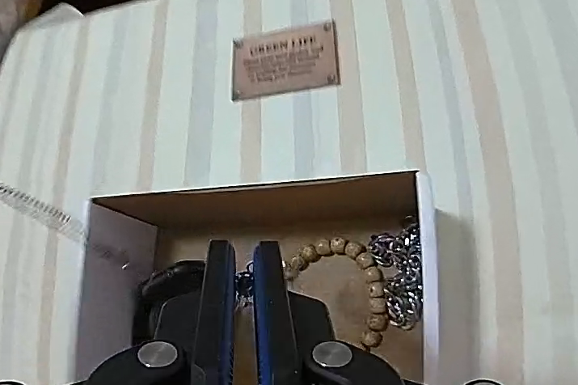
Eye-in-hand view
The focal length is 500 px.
[request] How far does the camera sit from the small cardboard box seen at x=158, y=229, in cm? A rough figure will do. Digits only.
[reply] 32
[request] How far into the scene is the small brown card seen at x=284, y=61, counting from the camera, in cm? A rough figure will do. Digits only.
[reply] 33
[request] real length of the small brown card seen at x=284, y=61, in cm? A rough figure will do. Digits only.
[reply] 7
